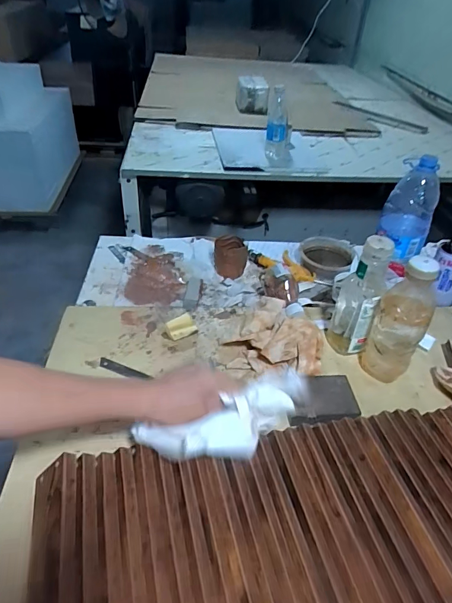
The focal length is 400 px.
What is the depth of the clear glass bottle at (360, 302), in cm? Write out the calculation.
Edges: (384, 236), (336, 353)
Real size ≈ 19.9 cm
Size in pixels = √((384 − 336)² + (353 − 236)²) = 126 px
Distance from the camera = focal length × real size ÷ size in pixels = 400 × 19.9 ÷ 126 = 63.2 cm
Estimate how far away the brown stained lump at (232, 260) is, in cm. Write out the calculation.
Edges: (231, 235), (231, 279)
Real size ≈ 9.2 cm
Size in pixels = 279 − 235 = 44 px
Distance from the camera = focal length × real size ÷ size in pixels = 400 × 9.2 ÷ 44 = 83.6 cm
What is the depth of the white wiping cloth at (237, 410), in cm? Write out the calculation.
Edges: (136, 443), (304, 378)
Real size ≈ 21.4 cm
Size in pixels = √((304 − 136)² + (443 − 378)²) = 180 px
Distance from the camera = focal length × real size ÷ size in pixels = 400 × 21.4 ÷ 180 = 47.6 cm
